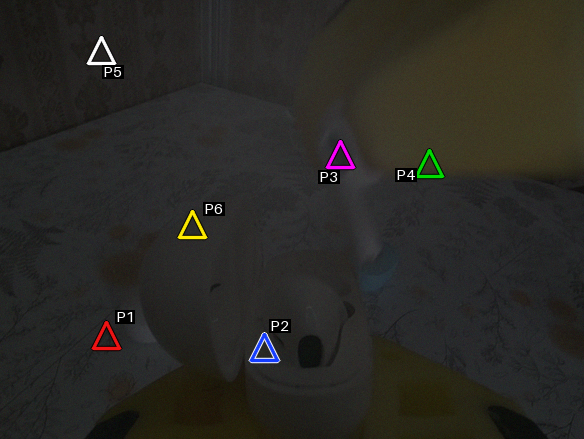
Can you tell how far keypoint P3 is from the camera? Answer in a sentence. I'd estimate 6.9 centimeters.
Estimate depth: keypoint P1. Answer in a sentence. Its depth is about 30.6 centimeters.
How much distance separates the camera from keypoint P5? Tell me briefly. Somewhere near 60.1 centimeters.
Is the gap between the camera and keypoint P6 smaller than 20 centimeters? Yes
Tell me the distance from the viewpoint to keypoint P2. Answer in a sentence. Keypoint P2 sits about 6.2 centimeters away.
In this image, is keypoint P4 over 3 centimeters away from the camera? Yes
